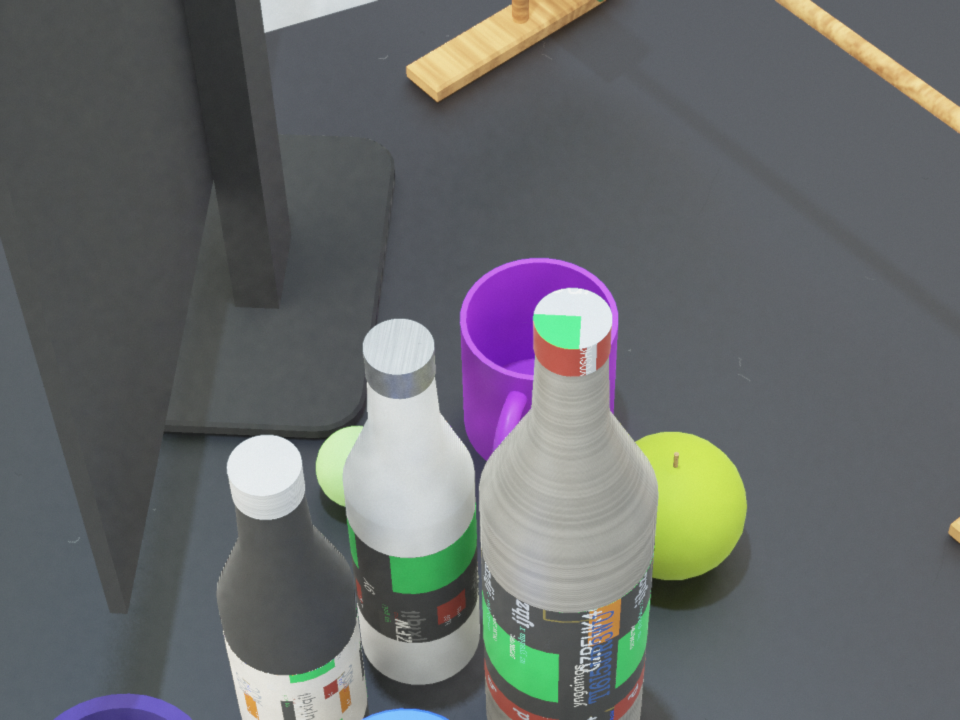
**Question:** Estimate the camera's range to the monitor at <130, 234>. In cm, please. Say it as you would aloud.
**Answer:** Ninety-four centimetres

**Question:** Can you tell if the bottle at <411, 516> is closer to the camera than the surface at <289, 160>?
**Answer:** Yep

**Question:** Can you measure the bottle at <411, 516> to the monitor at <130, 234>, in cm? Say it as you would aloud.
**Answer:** Eighteen centimetres

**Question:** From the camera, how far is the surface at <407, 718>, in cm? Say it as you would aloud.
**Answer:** Ninety-two centimetres

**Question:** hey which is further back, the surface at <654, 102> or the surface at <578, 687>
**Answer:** The surface at <654, 102>

